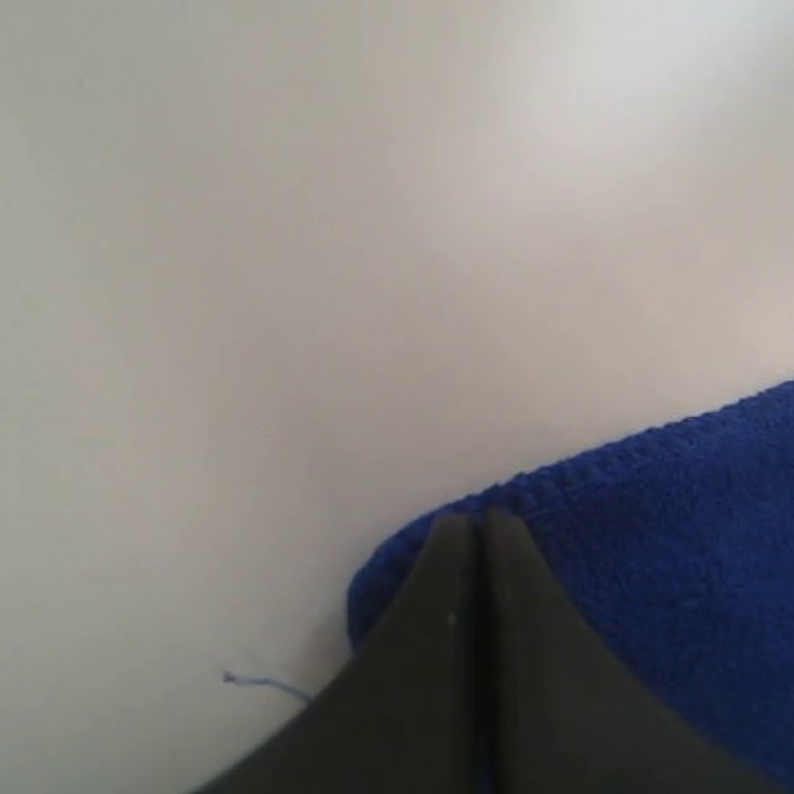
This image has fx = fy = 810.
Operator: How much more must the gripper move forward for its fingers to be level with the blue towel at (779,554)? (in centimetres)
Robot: ~1.7 cm
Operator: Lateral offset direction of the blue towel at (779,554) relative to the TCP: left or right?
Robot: right
